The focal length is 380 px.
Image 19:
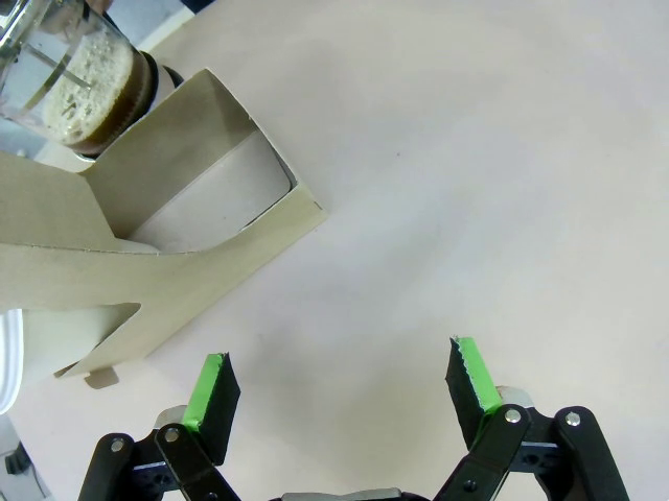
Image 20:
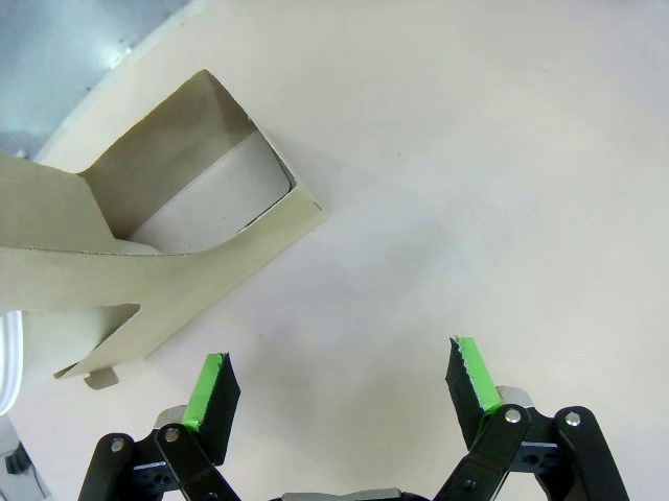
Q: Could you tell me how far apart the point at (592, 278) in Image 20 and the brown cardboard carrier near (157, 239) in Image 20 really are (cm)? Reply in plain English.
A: Around 31.5 cm.
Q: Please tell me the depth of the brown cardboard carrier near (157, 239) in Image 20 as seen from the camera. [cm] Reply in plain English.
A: 26.6 cm from the camera.
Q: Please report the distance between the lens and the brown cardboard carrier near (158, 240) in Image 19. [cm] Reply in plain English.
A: 26.6 cm from the camera.
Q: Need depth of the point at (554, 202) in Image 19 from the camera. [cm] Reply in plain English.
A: About 22.6 cm.
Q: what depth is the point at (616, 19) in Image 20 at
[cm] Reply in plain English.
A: It's about 22.4 cm away.
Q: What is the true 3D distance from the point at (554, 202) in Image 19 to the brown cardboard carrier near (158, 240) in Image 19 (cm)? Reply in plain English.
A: Best guess: 28.7 cm.
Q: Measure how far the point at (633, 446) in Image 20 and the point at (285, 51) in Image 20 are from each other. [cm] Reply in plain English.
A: Around 41.2 cm, point to point.
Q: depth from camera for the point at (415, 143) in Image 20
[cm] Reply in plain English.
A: 24.3 cm from the camera.
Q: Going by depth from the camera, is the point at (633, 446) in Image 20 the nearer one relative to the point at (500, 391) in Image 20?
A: No
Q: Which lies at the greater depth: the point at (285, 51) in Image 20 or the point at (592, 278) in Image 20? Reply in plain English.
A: The point at (285, 51) in Image 20, it's more distant.
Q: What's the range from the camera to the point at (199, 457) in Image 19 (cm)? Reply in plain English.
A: It's 8.4 cm away.
